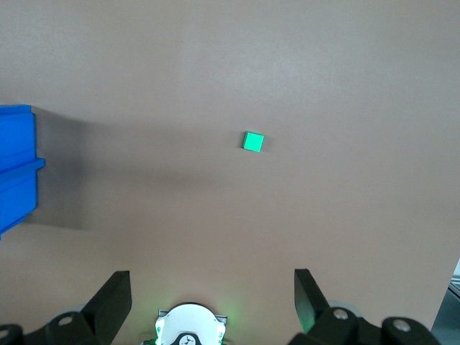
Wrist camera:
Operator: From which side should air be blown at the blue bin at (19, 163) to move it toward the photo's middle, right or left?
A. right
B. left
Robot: B. left
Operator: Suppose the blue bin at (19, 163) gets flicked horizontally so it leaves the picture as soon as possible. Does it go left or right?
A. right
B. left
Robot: B. left
